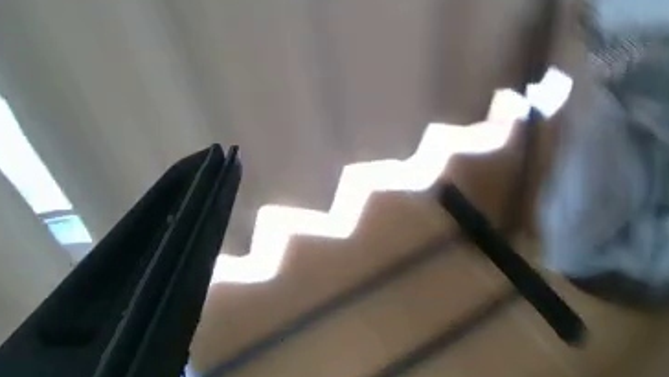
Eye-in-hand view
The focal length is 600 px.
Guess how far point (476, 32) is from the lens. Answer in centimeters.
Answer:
101 cm.
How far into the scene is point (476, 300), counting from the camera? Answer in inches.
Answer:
39 in.
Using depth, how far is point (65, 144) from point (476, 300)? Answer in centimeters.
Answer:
65 cm.
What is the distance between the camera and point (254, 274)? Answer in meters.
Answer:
1.07 m.
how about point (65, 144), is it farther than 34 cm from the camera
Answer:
Yes.
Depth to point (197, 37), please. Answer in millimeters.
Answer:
785 mm.
